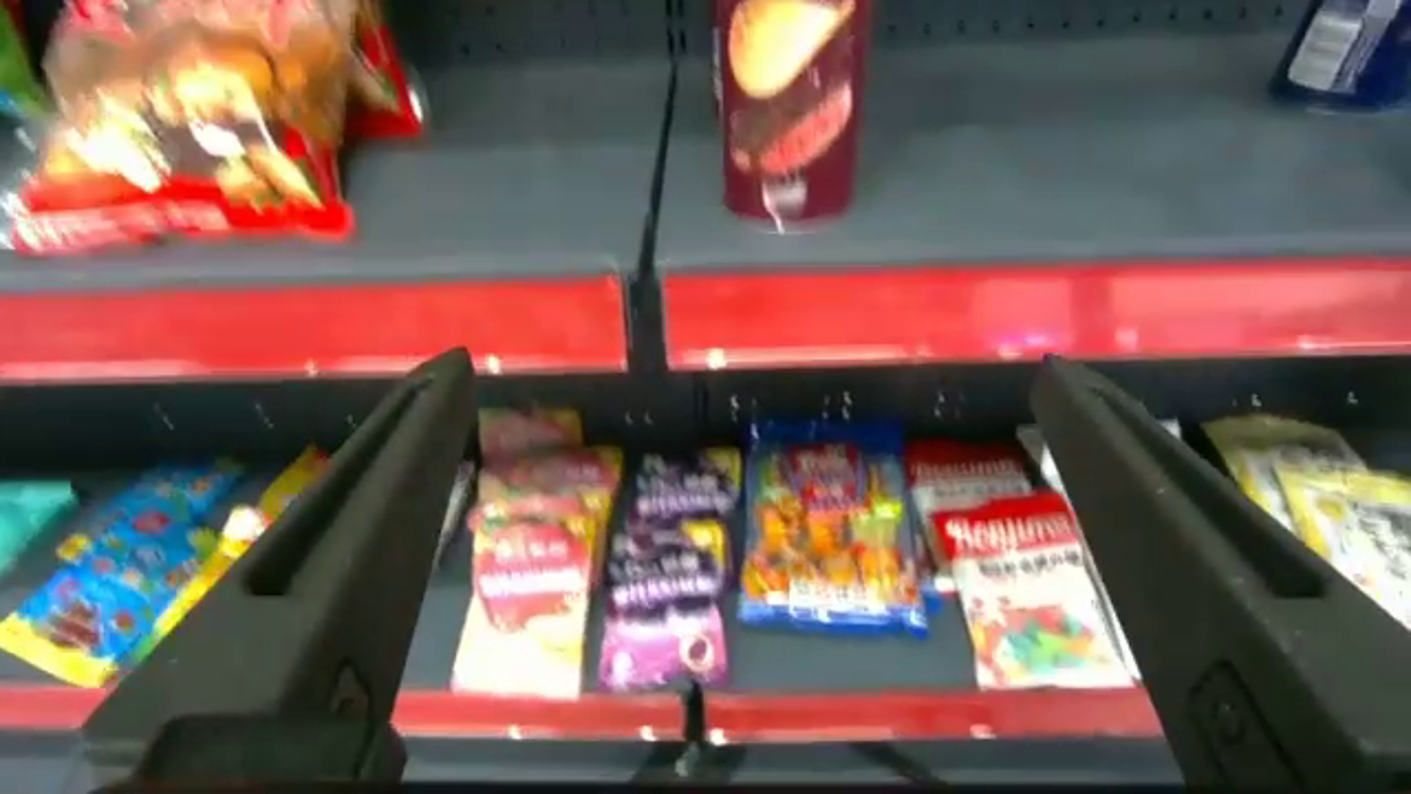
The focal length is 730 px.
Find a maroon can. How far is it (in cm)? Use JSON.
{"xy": [790, 43], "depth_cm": 28.9}
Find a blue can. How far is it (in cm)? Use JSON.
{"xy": [1345, 65], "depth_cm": 40.9}
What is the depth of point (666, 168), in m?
0.399
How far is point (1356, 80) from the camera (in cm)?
40.7
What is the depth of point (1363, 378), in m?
0.746
